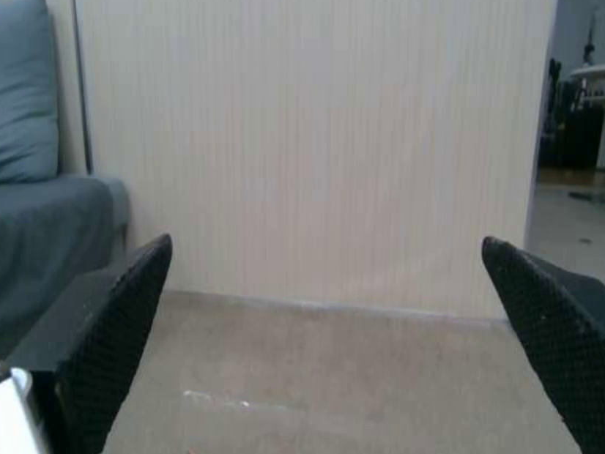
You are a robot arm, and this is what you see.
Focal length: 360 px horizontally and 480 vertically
Prompt: distance from camera to the spot at (355, 250), in cm? No need to be exact. Tell me briefly.
Response: About 113 centimetres.

Prompt: The spot at (602, 213) — depth, in cm? No need to be exact. Tell me briefly.
Response: Depth: 257 centimetres.

Prompt: Distance of the spot at (471, 332) from the lens, in cm? No need to be exact. Tell me briefly.
Response: 107 centimetres from the camera.

Prompt: What's the distance to the spot at (525, 67) from the camera position, in cm? No need to be exact. Tell me briefly.
Response: Depth: 97 centimetres.

Prompt: In this picture, how far from the camera is the spot at (261, 205), in cm? No need to be exact. Answer in a sentence.
Response: That's 113 centimetres.

Prompt: quick q: the spot at (135, 95) under 220 centimetres from the cam?
Response: Yep.

